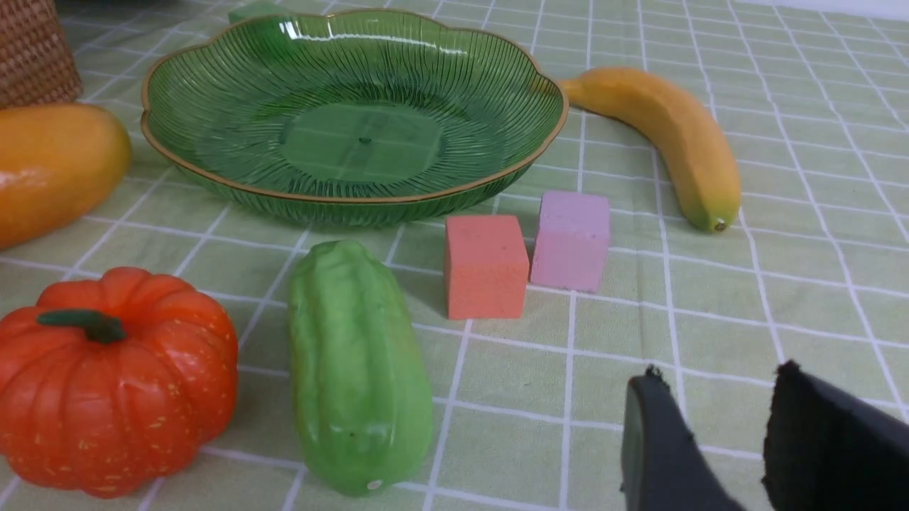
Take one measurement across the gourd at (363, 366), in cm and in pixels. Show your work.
True size ≈ 4.8 cm
Endpoints: (290, 375), (423, 360)
Apparent size = √((423 - 290)² + (375 - 360)²) = 134 px
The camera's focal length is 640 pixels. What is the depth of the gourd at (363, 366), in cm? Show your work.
Depth = focal length · true size / apparent size = 640 · 4.8 / 134 = 22.9 cm
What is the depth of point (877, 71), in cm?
56.1
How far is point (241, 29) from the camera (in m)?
0.45
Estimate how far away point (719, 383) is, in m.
0.28
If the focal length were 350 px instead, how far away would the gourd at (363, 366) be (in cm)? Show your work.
Depth = focal length · true size / apparent size = 350 · 4.8 / 134 = 12.5 cm
